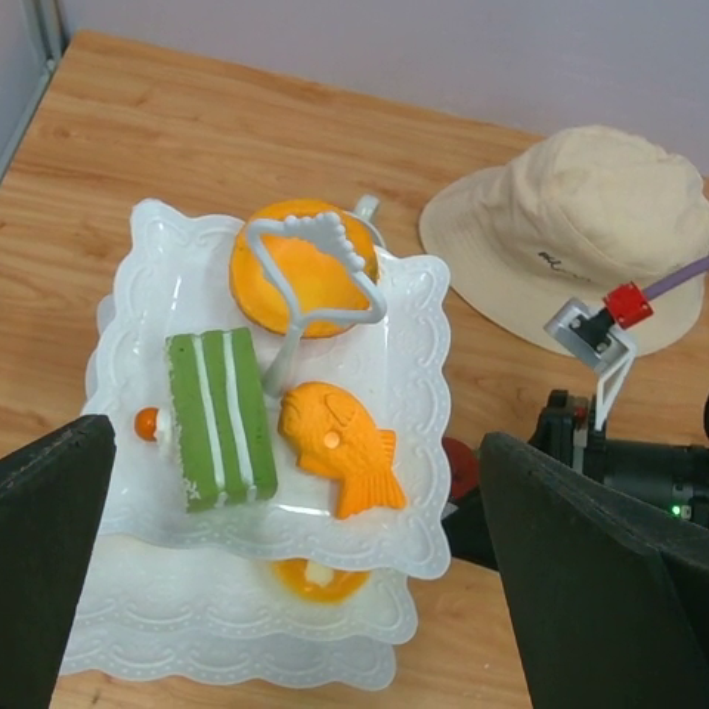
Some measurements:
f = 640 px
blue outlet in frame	no
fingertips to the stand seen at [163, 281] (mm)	148
